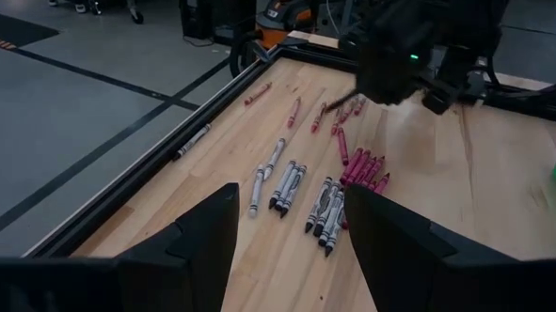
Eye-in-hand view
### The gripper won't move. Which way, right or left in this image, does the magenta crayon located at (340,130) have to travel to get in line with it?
left

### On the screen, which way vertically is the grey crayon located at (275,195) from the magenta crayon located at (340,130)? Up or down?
down

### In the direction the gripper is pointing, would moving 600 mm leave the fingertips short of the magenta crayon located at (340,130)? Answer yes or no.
no

